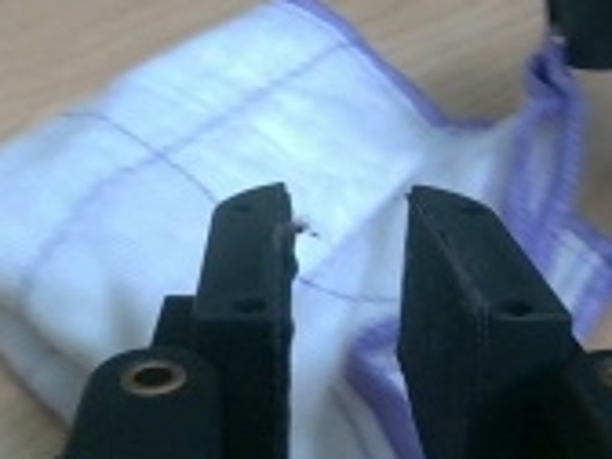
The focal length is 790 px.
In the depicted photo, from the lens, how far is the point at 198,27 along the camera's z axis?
26.2cm

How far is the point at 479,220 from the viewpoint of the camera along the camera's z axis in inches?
3.73

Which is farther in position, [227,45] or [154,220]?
[227,45]

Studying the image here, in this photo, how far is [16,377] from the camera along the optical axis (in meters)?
0.163

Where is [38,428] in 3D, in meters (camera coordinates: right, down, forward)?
(-0.054, 0.040, 0.157)

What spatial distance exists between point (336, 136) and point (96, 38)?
0.088 meters

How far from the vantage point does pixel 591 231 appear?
0.214 m

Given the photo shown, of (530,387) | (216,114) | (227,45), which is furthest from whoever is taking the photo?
(227,45)

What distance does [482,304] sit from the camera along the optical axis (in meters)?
0.076

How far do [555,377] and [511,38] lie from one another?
26.9cm

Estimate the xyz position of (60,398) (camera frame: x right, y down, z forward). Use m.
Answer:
(-0.050, 0.035, 0.159)

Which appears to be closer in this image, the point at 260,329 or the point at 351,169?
the point at 260,329

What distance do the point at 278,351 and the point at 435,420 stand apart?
20mm

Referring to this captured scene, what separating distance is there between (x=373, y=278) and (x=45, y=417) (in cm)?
7.7

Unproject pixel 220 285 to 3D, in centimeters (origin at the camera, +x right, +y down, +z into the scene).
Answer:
(-0.9, 0.6, 8.3)

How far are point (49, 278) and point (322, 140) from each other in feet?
0.268

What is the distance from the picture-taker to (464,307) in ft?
0.257

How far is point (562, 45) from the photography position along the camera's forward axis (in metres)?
0.200

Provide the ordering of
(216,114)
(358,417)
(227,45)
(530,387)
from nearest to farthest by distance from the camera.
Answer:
(530,387)
(358,417)
(216,114)
(227,45)

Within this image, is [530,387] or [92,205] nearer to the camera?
[530,387]

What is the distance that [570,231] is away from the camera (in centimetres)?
21.3

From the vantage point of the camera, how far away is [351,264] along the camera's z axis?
0.604 feet
